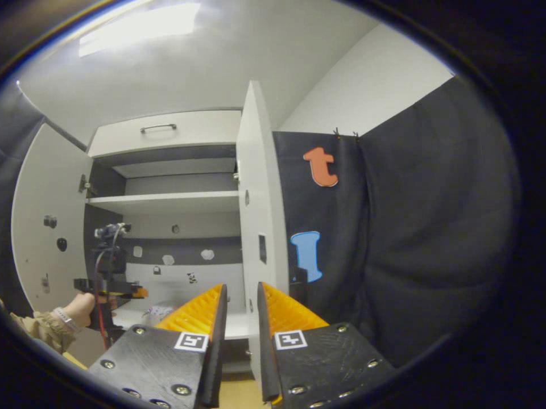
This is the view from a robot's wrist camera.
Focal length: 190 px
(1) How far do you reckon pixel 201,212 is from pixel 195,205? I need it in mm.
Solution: Close to 133 millimeters.
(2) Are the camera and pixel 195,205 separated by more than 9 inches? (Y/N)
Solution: Y.
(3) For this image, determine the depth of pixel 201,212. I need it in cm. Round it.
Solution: 67 centimeters or so.
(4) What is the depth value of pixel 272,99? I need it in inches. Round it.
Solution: Around 77 inches.
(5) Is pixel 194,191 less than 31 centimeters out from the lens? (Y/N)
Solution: N.
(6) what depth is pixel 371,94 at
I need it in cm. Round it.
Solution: It's about 102 centimeters away.
